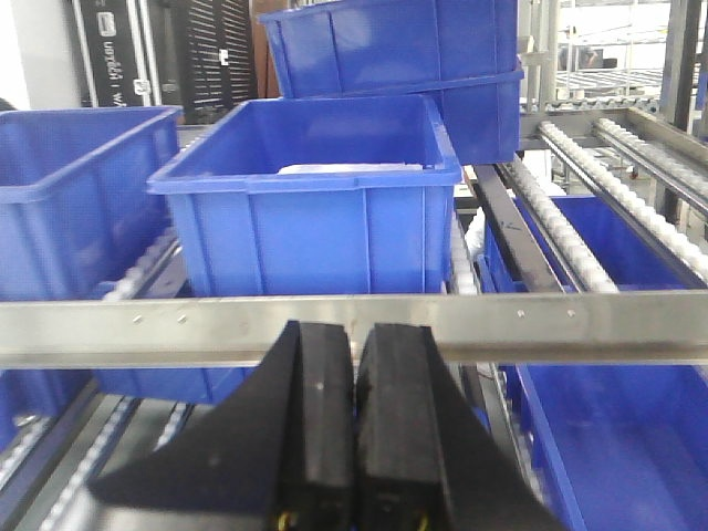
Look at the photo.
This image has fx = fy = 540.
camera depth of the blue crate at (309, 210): 24.7 in
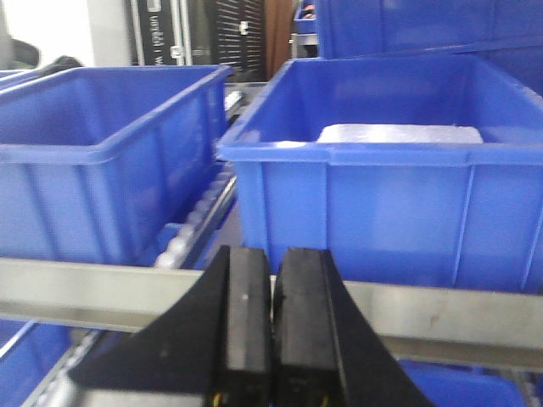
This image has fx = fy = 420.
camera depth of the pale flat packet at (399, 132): 28.6 in
